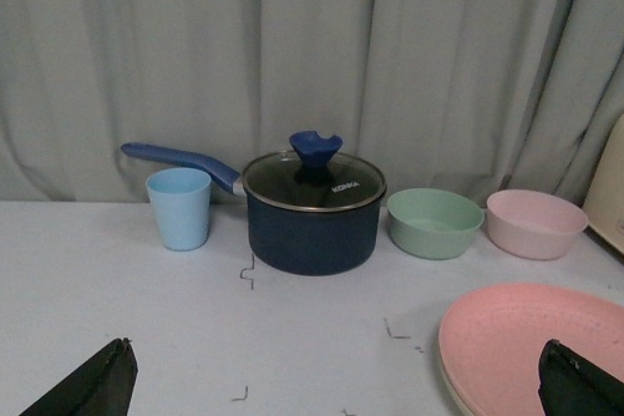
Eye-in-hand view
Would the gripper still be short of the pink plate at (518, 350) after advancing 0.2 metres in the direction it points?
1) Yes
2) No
1)
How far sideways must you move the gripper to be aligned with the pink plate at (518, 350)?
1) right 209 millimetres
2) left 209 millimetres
1)
